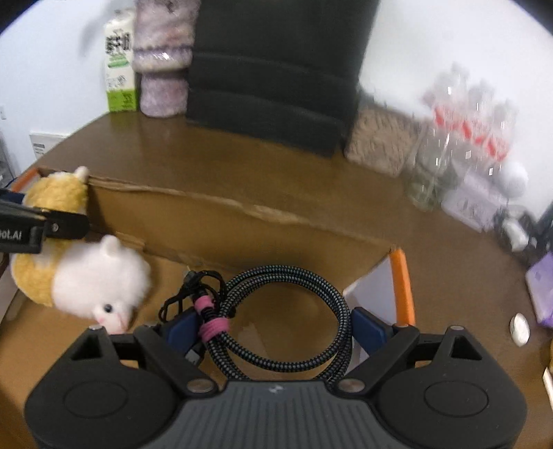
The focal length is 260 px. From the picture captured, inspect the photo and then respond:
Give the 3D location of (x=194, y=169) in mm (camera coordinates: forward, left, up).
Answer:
(301, 105, 100)

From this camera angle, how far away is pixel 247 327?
0.592ft

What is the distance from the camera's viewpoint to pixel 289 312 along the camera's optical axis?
7.62 inches

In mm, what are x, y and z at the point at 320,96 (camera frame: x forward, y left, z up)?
(303, -58, 208)

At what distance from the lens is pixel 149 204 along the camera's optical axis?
169 mm

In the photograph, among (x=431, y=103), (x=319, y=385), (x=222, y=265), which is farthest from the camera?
(x=431, y=103)

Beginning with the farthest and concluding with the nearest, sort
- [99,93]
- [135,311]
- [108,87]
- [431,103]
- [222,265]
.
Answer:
[99,93] → [108,87] → [431,103] → [222,265] → [135,311]

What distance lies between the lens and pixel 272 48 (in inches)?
10.62

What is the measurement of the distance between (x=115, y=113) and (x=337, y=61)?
43.8cm

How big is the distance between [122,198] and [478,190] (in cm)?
45.2

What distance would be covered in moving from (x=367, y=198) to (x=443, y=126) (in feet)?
0.61

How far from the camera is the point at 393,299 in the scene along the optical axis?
139 mm

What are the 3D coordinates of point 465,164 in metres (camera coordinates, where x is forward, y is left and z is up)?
(0.324, -0.311, 0.141)

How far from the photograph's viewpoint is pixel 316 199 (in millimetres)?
299

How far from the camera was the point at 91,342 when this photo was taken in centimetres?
6.9

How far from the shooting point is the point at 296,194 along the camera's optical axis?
30.0 cm

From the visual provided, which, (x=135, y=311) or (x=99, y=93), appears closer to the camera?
(x=135, y=311)

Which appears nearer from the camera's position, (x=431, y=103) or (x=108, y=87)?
(x=431, y=103)

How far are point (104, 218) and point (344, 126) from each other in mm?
317

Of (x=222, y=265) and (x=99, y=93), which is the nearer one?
(x=222, y=265)

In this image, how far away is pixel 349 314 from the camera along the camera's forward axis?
13.9 cm

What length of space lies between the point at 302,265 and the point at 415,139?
11.00 inches

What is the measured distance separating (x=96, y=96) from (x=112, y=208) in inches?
24.47
